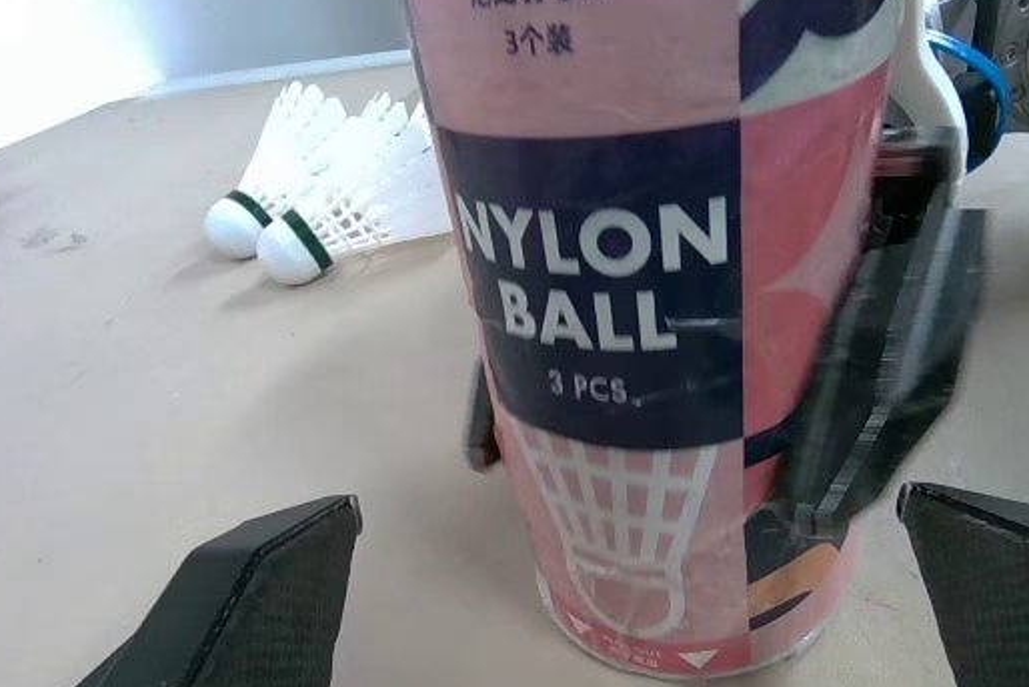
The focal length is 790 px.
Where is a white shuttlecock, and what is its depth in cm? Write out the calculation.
Position in the image: (305, 121)
Edge pixels: (226, 255), (323, 94)
Apparent span = √((323 − 226)² + (255 − 94)²) = 188 px
Real span ≈ 8.1 cm
Distance from the camera = focal length × real span ÷ apparent span = 790 × 8.1 ÷ 188 = 34.0 cm
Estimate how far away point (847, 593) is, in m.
0.14
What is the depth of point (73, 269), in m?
0.35
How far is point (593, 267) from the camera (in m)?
0.09
